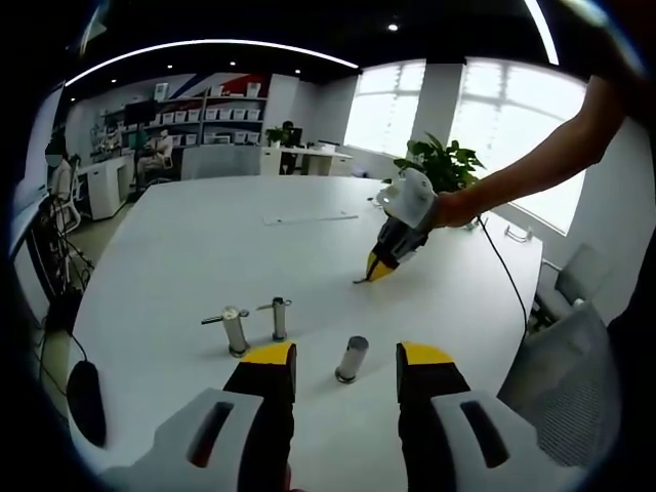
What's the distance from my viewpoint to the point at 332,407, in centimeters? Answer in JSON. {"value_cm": 17.9}
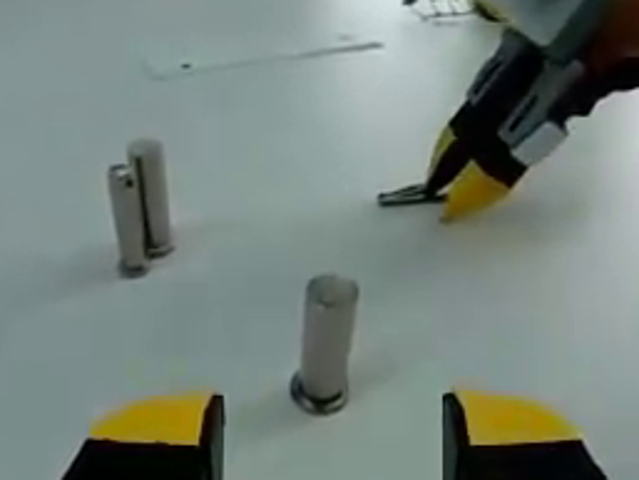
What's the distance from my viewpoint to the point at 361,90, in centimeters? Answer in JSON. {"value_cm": 50.5}
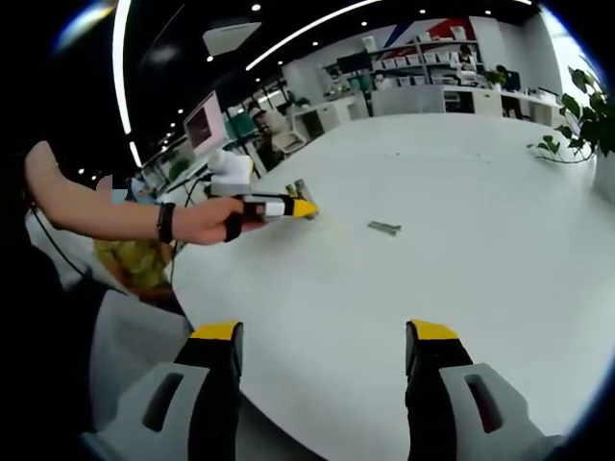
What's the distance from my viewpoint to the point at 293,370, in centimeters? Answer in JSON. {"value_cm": 18.0}
